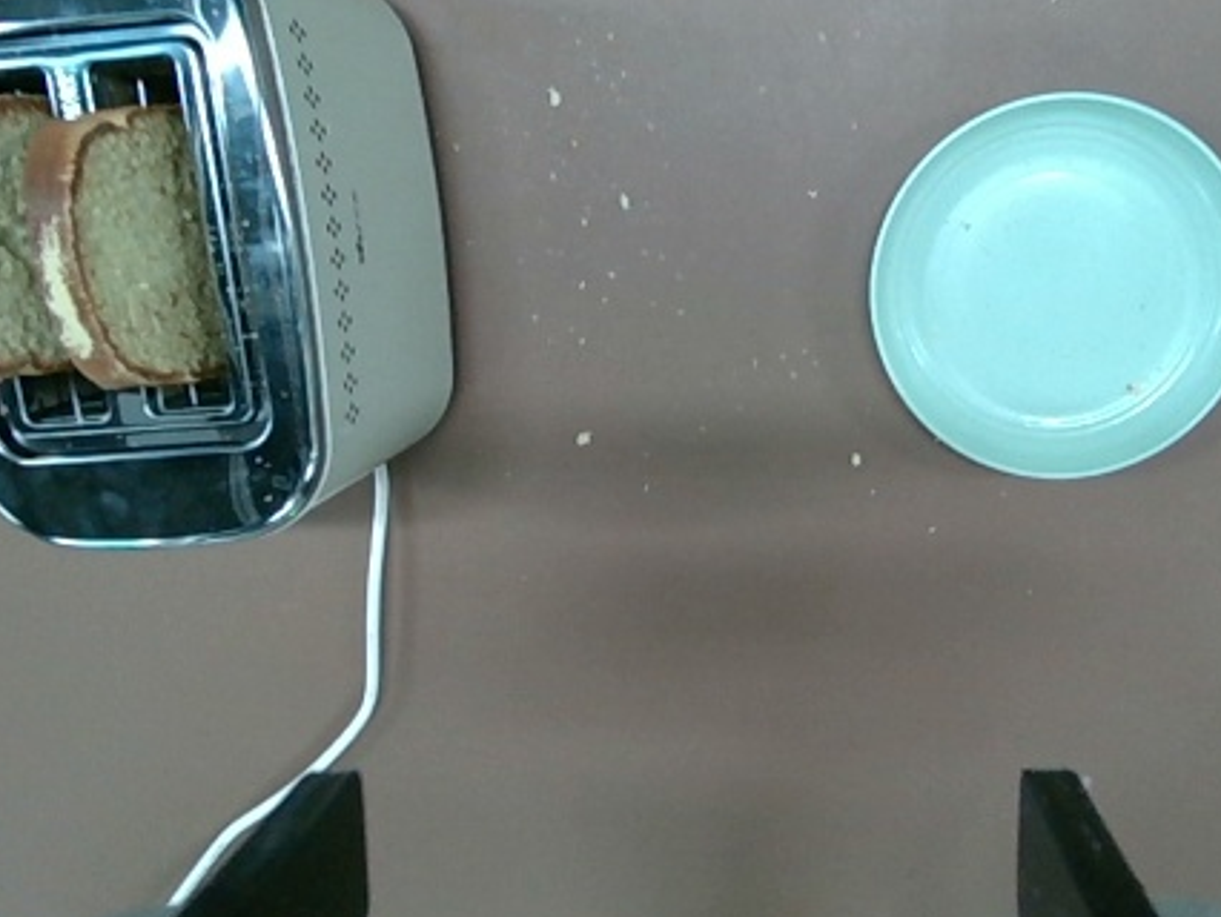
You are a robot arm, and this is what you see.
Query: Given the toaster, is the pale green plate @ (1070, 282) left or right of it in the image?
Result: right
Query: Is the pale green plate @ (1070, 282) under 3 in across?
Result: no
